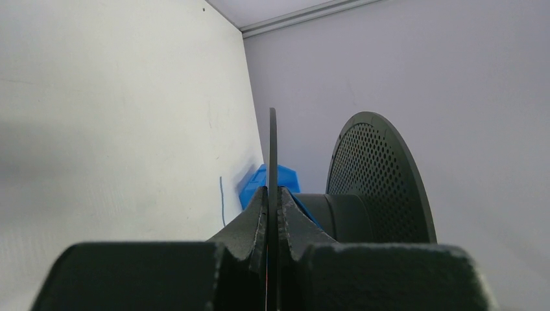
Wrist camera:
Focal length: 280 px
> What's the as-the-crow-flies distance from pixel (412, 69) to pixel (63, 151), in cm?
80.6 cm.
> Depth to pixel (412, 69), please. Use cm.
77.4 cm.
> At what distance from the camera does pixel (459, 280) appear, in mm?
31 mm.
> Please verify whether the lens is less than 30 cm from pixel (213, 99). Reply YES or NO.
NO.
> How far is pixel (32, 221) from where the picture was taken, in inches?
9.4 in.
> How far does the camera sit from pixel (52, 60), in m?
0.276 m.
